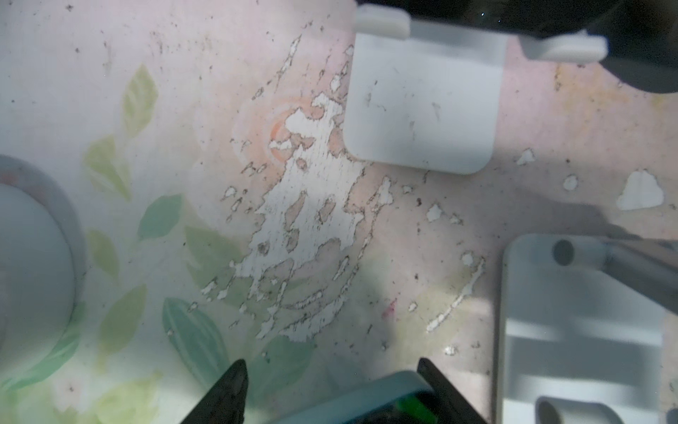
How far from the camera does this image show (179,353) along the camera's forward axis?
4.58 inches

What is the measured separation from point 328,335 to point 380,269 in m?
0.038

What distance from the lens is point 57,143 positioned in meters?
0.118

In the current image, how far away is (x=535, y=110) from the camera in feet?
0.364

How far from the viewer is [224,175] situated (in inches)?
4.55

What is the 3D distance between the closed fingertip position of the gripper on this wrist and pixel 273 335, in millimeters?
34

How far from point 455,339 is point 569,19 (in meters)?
0.110

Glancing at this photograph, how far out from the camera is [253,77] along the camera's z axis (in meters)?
0.115

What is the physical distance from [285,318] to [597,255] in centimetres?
12.5

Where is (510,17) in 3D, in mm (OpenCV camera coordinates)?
(47, -52, 62)

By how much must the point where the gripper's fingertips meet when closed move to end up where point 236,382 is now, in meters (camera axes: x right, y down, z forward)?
(-0.031, -0.003, -0.013)

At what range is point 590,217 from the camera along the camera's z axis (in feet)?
0.363

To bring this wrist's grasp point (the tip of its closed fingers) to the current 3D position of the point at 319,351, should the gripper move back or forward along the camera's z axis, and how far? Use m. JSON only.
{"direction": "forward", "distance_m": 0.020}

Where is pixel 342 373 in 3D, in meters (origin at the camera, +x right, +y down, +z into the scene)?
(0.006, 0.063, 0.113)

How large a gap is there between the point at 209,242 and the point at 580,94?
0.611ft

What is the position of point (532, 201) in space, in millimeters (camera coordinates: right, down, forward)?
(95, -13, 111)

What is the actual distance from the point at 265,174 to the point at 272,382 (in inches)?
3.68

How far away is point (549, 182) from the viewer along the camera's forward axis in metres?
0.111

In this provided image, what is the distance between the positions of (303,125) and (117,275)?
114 mm

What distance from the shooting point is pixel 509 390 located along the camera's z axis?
10.6 cm

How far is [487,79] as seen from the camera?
0.350ft

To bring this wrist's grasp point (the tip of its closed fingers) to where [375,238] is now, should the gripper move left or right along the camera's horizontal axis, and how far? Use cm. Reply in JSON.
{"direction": "right", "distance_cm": 2.3}
